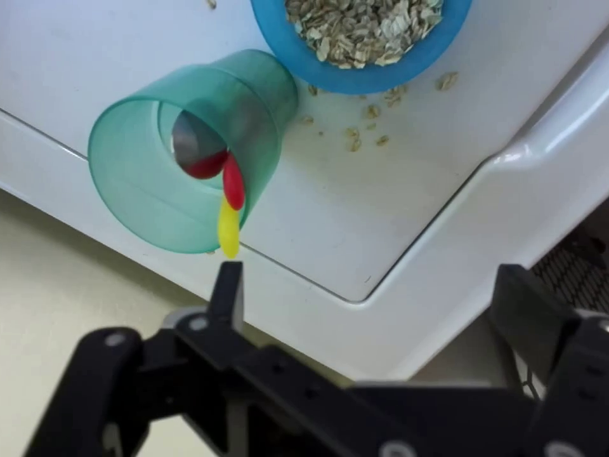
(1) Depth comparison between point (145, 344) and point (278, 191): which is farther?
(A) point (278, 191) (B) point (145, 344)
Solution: A
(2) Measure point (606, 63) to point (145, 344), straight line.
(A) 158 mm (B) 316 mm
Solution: B
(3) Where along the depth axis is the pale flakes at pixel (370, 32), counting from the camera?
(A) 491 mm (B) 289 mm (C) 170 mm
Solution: B
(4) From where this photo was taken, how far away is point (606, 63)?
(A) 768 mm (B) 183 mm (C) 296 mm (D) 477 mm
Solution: C
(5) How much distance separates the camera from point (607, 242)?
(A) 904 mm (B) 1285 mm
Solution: B
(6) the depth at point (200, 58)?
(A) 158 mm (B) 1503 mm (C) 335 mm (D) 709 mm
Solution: C
